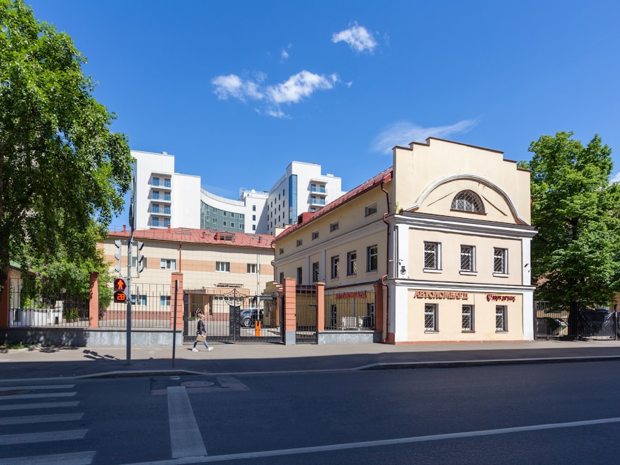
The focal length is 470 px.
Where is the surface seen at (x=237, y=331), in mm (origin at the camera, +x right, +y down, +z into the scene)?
(-3239, 4438, 21253)

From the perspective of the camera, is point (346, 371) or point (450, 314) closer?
point (346, 371)

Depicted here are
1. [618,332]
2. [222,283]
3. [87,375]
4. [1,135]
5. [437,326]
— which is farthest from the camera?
[222,283]

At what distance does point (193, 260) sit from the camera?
4699 centimetres

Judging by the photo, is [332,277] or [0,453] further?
[332,277]

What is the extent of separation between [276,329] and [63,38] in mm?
19321

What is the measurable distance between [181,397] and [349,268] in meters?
19.0

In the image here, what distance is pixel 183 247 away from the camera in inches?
1844

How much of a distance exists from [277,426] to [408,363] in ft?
29.6

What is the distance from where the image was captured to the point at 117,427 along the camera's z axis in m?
6.65

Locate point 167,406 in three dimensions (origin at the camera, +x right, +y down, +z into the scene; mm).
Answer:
(-2458, 2991, 8204)

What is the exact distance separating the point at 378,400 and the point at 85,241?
15152mm

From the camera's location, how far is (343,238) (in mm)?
27800

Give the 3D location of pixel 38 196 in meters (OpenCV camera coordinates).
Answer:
(-9.69, -1.29, 17.17)

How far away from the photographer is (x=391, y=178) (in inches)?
891

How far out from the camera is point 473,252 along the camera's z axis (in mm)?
23980

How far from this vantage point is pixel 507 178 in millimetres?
25076

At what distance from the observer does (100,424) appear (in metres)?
6.81

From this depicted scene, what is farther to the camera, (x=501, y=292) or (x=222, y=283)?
(x=222, y=283)

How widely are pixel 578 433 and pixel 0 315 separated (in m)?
18.8

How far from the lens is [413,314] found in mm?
21796

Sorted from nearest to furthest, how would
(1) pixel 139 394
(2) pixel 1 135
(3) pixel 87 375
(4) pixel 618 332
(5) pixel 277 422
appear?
(5) pixel 277 422, (1) pixel 139 394, (3) pixel 87 375, (2) pixel 1 135, (4) pixel 618 332

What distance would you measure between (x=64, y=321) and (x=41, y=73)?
925cm
